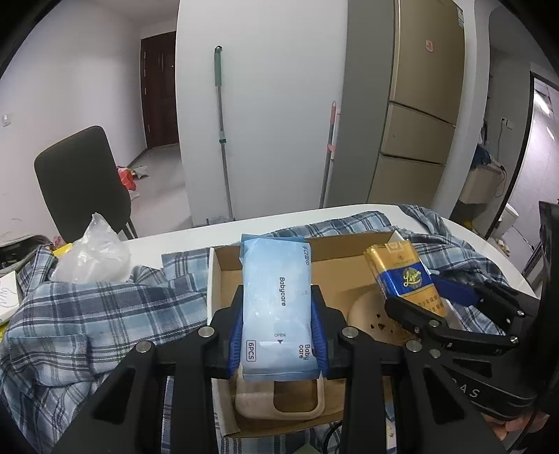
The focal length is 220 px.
how far away is the spot at pixel x=237, y=333 from the camera in this shot
Answer: 8.3 centimeters
Say which is nearer to the lens: the spot at pixel x=285, y=148 or the spot at pixel x=368, y=181.
Answer: the spot at pixel x=368, y=181
Now find how far the spot at pixel x=285, y=148 is from the spot at pixel x=428, y=312.
Answer: 124.3 centimeters
What distance separates the spot at pixel x=334, y=139 from the camera?
Answer: 124.4 centimeters
Depth comparison between the spot at pixel x=434, y=338 and the spot at pixel x=428, y=312: which is farther?
Answer: the spot at pixel x=428, y=312
distance the spot at pixel x=226, y=276 and the spot at pixel x=434, y=338
Answer: 21.1 centimeters
